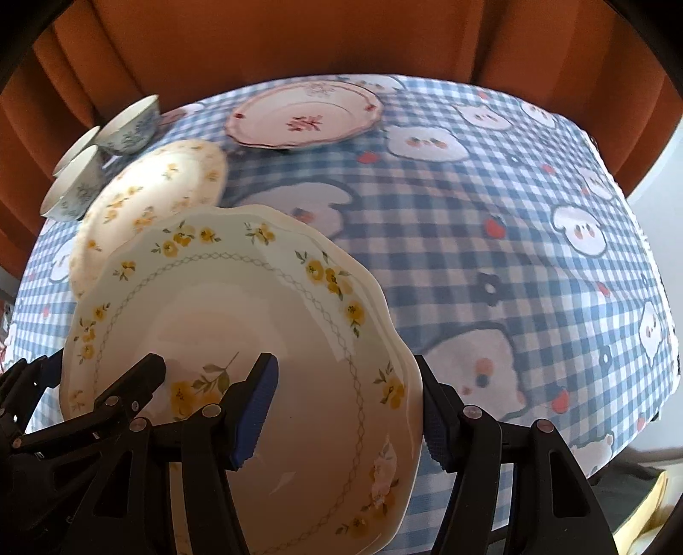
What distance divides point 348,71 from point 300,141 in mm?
276

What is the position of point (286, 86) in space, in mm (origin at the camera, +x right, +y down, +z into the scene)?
(-71, -275, 266)

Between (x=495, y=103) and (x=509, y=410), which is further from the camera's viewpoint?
(x=495, y=103)

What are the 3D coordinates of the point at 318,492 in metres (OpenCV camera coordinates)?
(-0.010, 0.093, 0.096)

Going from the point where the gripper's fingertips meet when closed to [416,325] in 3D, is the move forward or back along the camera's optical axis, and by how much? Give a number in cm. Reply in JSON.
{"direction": "forward", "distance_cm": 4.0}

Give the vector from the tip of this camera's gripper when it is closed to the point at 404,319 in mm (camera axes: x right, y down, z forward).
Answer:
(42, -18, 42)

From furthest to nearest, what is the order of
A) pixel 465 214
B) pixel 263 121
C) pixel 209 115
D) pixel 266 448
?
pixel 209 115 → pixel 263 121 → pixel 465 214 → pixel 266 448

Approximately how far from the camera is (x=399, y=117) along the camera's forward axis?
0.274m

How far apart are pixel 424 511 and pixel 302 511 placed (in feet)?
0.275

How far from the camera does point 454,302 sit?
175 mm

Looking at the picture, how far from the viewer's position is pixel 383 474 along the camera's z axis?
82 mm

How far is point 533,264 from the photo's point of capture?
0.608 feet

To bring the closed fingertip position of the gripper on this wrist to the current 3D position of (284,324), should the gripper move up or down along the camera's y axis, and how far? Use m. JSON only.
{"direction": "up", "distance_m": 0.021}

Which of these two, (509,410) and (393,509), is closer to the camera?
(393,509)

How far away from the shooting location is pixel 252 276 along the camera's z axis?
0.130 meters

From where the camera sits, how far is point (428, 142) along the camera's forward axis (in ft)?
0.824

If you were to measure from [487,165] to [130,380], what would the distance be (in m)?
0.353

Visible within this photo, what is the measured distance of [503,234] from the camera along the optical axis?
197 mm

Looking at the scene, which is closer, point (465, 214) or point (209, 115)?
point (465, 214)

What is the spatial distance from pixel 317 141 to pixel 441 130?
0.174 meters

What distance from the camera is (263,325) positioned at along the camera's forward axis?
0.415ft

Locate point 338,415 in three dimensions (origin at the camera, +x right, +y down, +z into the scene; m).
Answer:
(0.000, 0.054, 0.107)

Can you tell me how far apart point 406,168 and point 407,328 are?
158 millimetres

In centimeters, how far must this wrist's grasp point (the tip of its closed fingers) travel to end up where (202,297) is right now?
8.4

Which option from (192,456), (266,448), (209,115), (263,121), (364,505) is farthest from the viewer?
(209,115)

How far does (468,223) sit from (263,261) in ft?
0.565

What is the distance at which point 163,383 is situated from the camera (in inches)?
4.63
